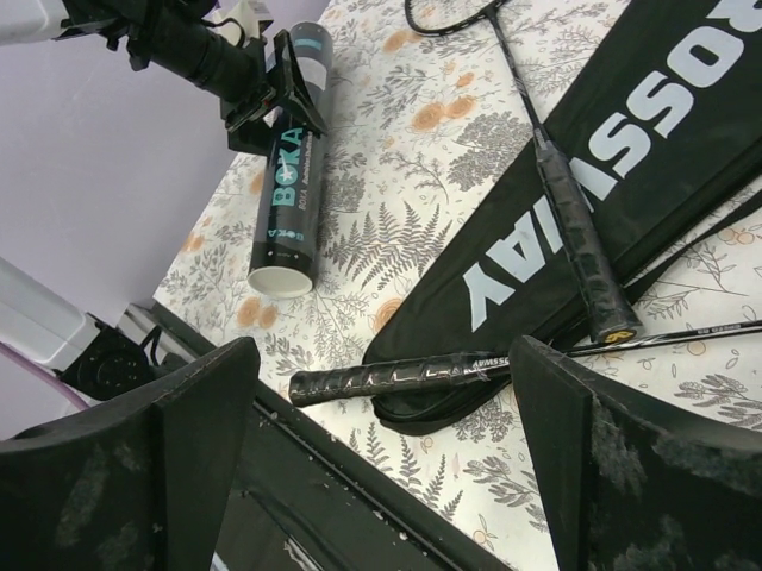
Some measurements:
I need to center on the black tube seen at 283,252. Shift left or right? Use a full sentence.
To reach the black tube seen at 283,252, the hand has to go left.

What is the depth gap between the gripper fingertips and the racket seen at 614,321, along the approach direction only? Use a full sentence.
Projected onto the approach axis, the distance from the fingertips to the racket seen at 614,321 comes to 8.1 centimeters.

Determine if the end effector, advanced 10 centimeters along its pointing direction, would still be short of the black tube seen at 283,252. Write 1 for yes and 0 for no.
1

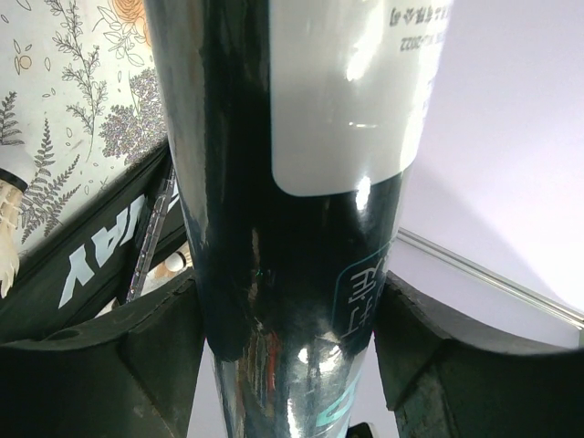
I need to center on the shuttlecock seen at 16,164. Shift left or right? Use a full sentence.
To reach the shuttlecock seen at 16,164, the hand has to go left.

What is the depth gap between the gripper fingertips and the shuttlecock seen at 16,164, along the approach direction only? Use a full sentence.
Projected onto the approach axis, the distance from the fingertips to the shuttlecock seen at 16,164 comes to 7.6 centimeters.

